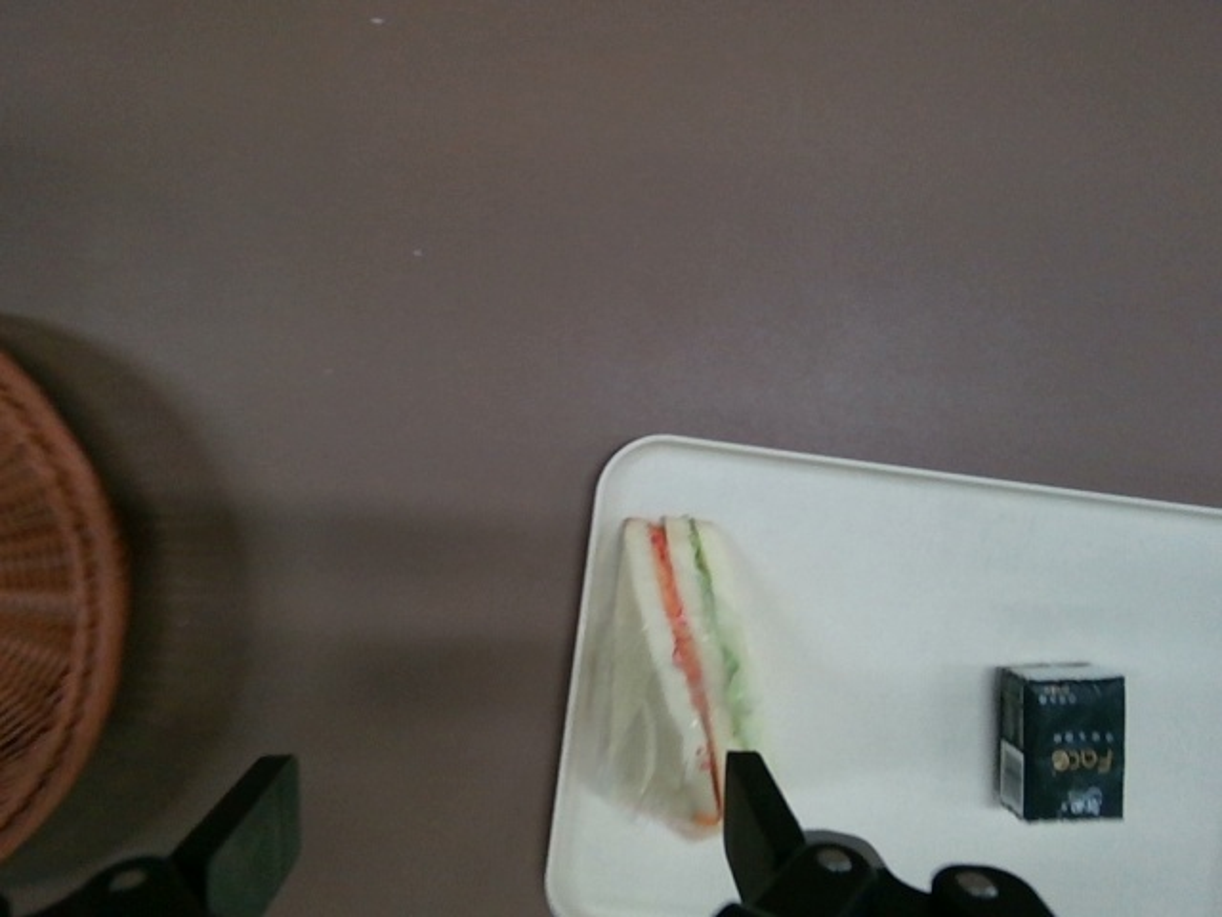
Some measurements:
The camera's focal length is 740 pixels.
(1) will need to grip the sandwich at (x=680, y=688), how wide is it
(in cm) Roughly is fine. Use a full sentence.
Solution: The real width of the sandwich at (x=680, y=688) is roughly 7 cm.
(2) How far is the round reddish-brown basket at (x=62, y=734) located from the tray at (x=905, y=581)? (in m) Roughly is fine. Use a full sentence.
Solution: The estimated distance from the tray at (x=905, y=581) to the round reddish-brown basket at (x=62, y=734) is 0.40 m.
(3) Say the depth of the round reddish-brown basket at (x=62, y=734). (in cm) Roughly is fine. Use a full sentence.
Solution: Along the camera's viewing axis, the round reddish-brown basket at (x=62, y=734) is 32 cm out.
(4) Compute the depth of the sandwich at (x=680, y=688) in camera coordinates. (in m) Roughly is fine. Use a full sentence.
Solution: Looking through the camera, the sandwich at (x=680, y=688) is about 0.33 m away.
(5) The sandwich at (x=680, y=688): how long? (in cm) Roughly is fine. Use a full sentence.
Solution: The estimated length of the sandwich at (x=680, y=688) is 15 cm.
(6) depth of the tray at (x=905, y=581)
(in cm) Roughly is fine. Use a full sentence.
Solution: The estimated depth of the tray at (x=905, y=581) from the camera is 39 cm.
